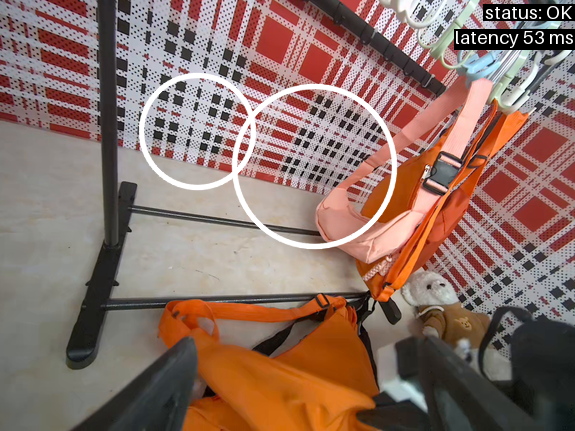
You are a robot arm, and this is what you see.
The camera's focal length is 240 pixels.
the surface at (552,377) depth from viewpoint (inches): 6
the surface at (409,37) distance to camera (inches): 24
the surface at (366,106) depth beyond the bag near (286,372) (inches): 18
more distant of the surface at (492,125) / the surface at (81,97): surface at (81,97)
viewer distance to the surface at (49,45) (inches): 19
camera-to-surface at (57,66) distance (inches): 20
